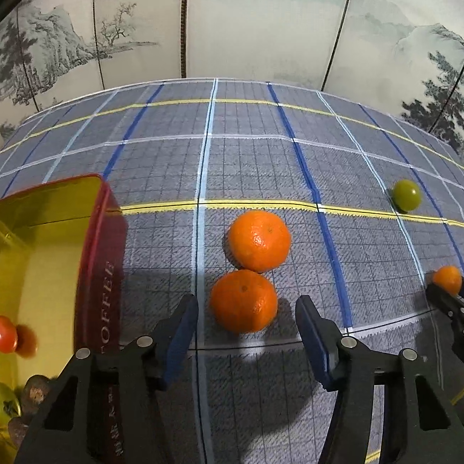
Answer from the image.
Input: Suppose a depth-based mist overlay is applied to the picture. Which of the green fruit near (406, 195) or the orange fruit near (243, 303) would be hidden less by the mist?
Output: The orange fruit.
Input: If the orange fruit near (243, 303) tows the green fruit near (406, 195) behind it, which way is the pair heading in the image, left or right?
Output: Left.
Input: If a sideways scanning beam hits the green fruit near (406, 195) after the orange fruit near (243, 303), is it travelling toward the right or left?
Output: Right.
Input: Were the two exactly the same model, which would appear tinier in this gripper's view, the orange fruit near (243, 303) or the green fruit near (406, 195)?
Output: The green fruit.
Input: Scanning the photo from top to bottom, which of the green fruit near (406, 195) or the orange fruit near (243, 303) would you reach first?
Output: The green fruit.
